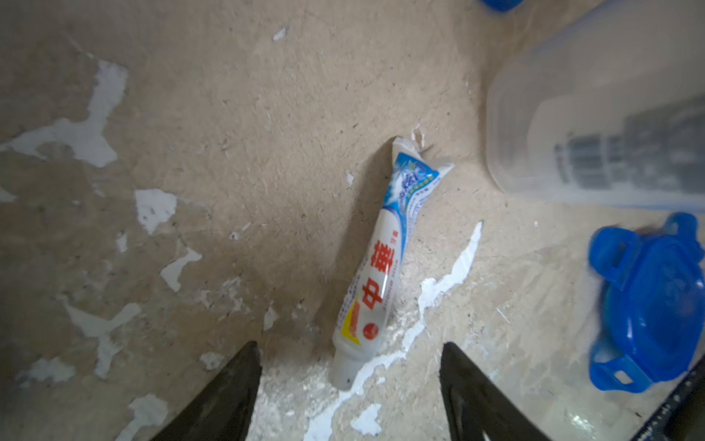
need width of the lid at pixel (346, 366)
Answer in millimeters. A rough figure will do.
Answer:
I'd estimate 11 mm.
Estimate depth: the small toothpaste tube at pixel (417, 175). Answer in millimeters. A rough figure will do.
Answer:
Approximately 99 mm.
